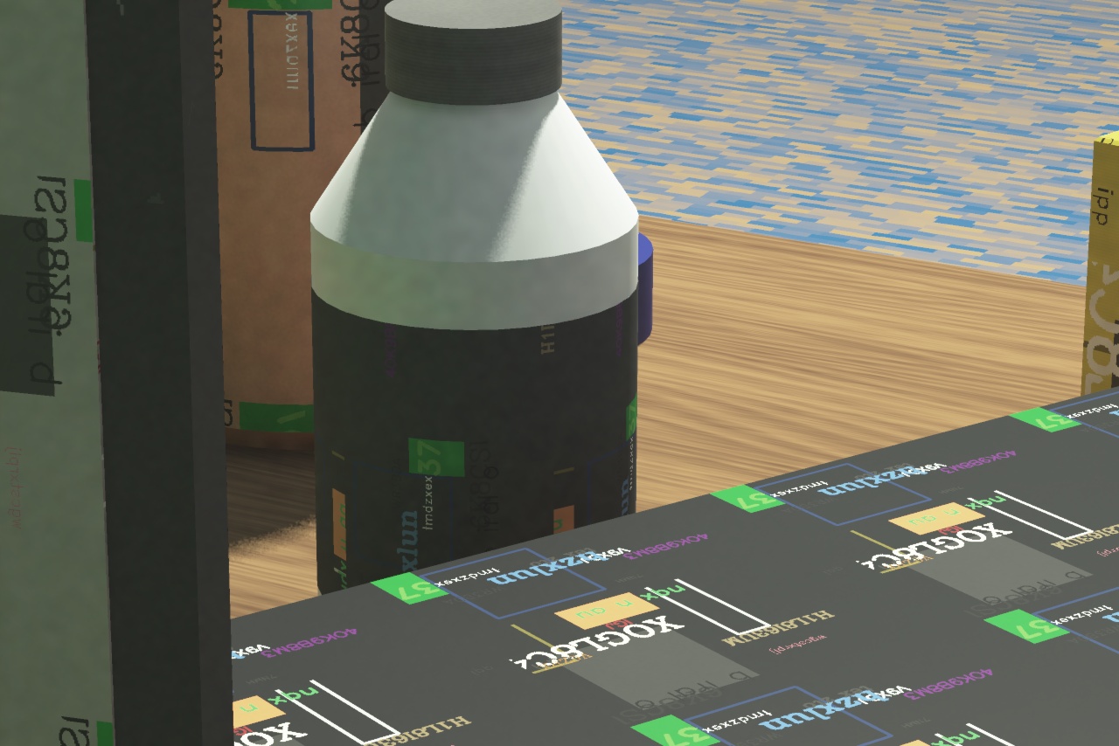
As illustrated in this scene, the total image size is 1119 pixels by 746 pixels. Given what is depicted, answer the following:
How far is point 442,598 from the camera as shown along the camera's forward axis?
523 millimetres

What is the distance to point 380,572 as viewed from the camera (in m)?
0.614

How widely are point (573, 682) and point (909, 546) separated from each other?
72 millimetres

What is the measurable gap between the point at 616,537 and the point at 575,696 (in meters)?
0.060

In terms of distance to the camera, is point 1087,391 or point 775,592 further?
point 1087,391

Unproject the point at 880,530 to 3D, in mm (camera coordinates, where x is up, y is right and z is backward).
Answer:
(-24, 49, -549)

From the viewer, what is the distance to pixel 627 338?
61.5 centimetres

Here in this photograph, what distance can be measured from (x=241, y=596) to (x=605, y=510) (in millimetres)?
87

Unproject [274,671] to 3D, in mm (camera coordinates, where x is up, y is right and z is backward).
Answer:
(-41, -39, -498)

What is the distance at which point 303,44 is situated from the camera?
28.05 inches

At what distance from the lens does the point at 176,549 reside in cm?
33.7

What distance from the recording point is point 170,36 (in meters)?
0.321

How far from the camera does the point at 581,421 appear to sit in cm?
60.8

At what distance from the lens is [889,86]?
3698 mm

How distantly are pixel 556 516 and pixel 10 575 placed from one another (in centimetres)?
27.3

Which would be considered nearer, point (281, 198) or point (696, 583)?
point (696, 583)

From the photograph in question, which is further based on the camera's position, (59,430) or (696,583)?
(696,583)

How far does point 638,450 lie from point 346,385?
0.148 meters

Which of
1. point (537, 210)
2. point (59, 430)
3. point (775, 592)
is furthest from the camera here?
point (537, 210)

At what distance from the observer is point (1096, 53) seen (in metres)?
3.833

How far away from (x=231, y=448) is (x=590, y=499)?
0.499 ft

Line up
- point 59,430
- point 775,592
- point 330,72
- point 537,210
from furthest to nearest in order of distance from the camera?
point 330,72
point 537,210
point 775,592
point 59,430

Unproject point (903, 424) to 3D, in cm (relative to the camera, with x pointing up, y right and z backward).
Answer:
(-1.1, 7.3, -76.2)
